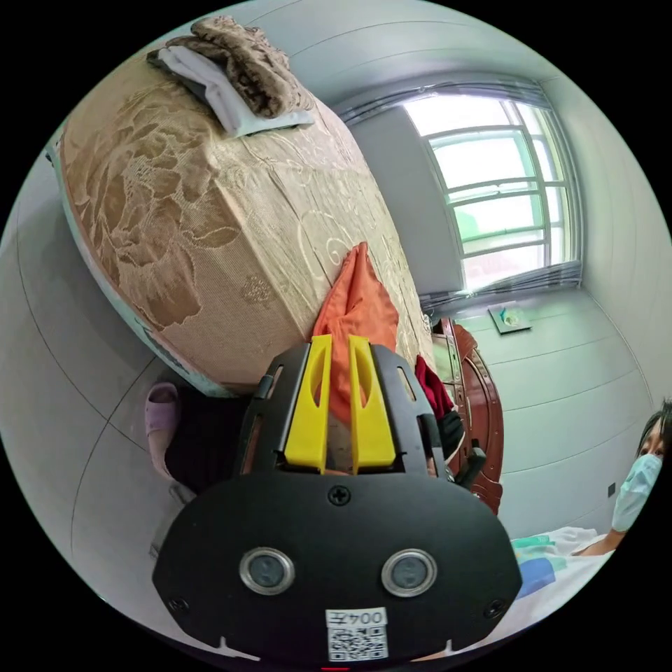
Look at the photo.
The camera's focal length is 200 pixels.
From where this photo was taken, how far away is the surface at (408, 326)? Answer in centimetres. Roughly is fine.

118 cm.

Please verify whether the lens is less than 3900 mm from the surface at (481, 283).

Yes.

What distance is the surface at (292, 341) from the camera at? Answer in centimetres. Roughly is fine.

28 cm.

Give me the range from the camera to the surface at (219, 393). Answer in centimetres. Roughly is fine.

34 cm.

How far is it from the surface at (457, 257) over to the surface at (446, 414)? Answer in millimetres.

2428 mm.

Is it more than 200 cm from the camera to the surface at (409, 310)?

No.

